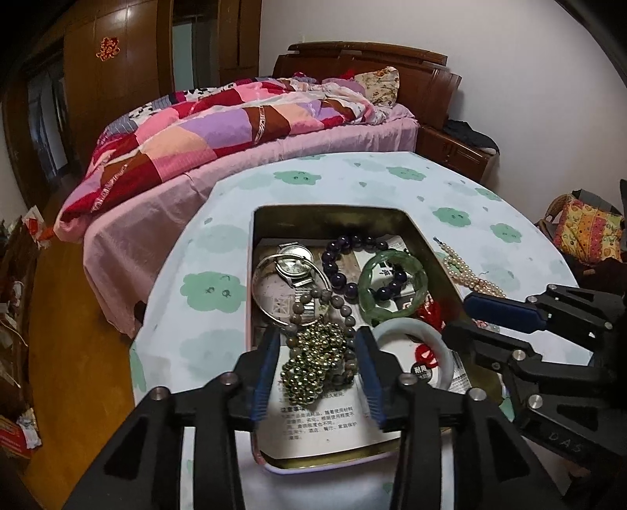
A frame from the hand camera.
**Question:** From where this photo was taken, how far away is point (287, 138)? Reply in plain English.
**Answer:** Point (287, 138) sits about 87.4 centimeters away.

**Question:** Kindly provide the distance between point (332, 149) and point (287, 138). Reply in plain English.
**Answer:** I get 21.5 centimeters.

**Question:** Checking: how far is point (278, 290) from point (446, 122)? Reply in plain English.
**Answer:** About 184.5 centimeters.

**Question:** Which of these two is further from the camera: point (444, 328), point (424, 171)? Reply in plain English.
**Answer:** Point (424, 171) is the farther one.

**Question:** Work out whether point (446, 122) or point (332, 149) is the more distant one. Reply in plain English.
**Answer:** Point (446, 122) is farther.

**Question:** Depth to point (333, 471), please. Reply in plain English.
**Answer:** It's 10.4 centimeters away.

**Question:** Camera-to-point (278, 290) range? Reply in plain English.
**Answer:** Around 19.8 centimeters.

